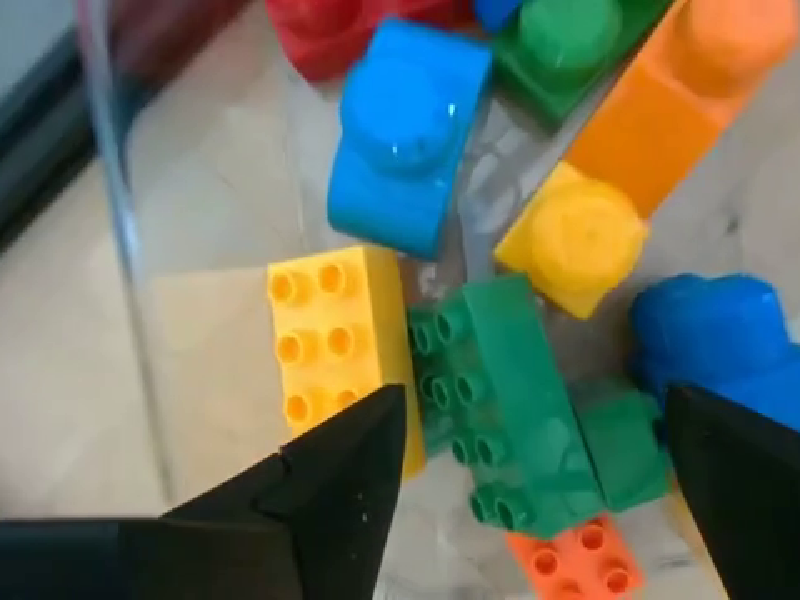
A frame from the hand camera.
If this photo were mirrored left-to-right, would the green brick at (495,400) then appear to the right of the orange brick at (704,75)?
yes

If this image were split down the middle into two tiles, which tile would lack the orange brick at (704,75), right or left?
left

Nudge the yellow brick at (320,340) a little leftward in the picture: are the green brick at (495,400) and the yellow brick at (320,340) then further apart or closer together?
further apart

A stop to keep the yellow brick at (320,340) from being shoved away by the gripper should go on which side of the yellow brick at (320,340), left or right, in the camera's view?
left

